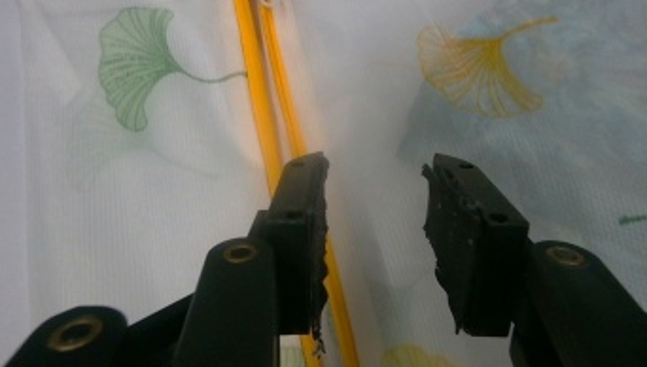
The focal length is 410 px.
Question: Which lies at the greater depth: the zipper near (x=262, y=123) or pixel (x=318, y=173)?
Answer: The zipper near (x=262, y=123).

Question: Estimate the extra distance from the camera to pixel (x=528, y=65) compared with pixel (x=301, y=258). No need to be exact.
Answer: ~9 cm.

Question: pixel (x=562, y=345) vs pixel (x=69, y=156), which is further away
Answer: Pixel (x=69, y=156).

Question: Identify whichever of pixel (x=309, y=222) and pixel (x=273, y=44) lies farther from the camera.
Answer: Pixel (x=273, y=44).

